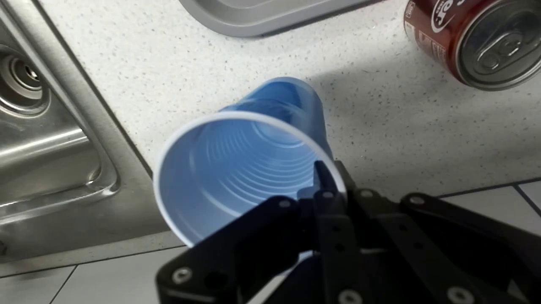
[request] Would you say point <404, 112> or the cup near <253, 169> is farther from the camera?
[reply] Point <404, 112>.
[request] depth of point <119, 142> relative to point <189, 267>, how much more
[reply] 10.3 inches.
[request] What is the distance between the camera and point <371, 139>?
[reply] 12.9 inches.
[request] From where this photo was taken, how far away is point <434, 47>?
[reply] 8.0 inches.
